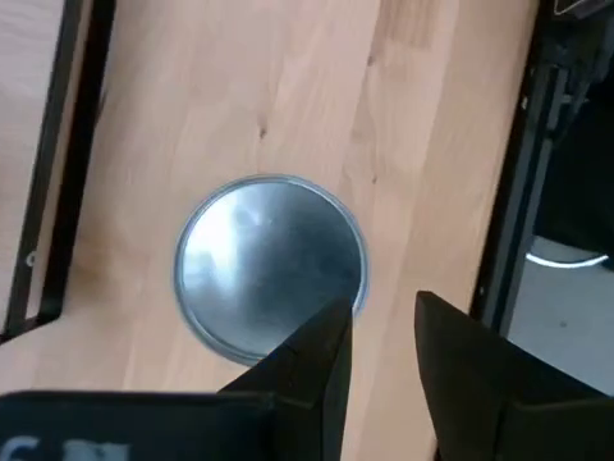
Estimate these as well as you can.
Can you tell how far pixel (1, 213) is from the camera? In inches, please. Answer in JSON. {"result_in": 7}
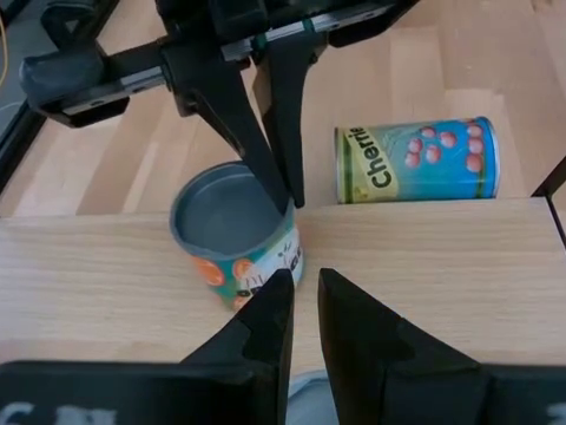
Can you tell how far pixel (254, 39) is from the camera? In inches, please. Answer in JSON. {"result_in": 7}
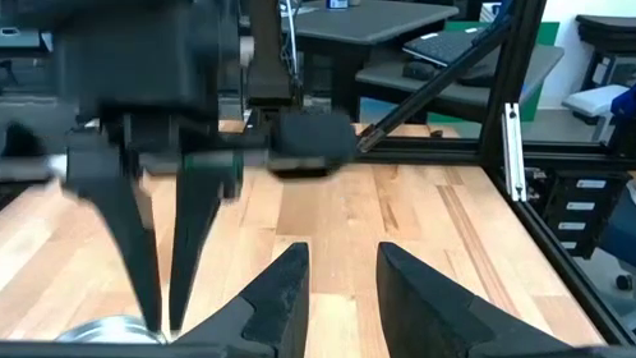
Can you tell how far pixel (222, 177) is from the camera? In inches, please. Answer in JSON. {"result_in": 8}
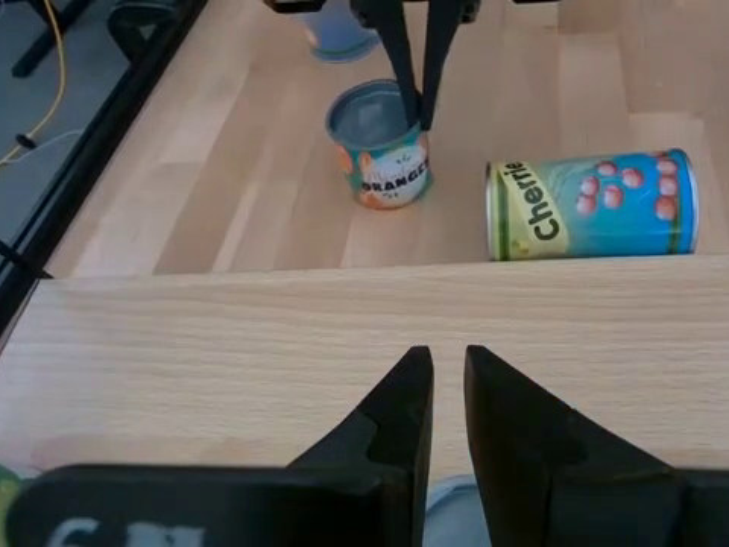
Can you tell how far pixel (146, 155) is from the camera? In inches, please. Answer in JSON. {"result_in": 17}
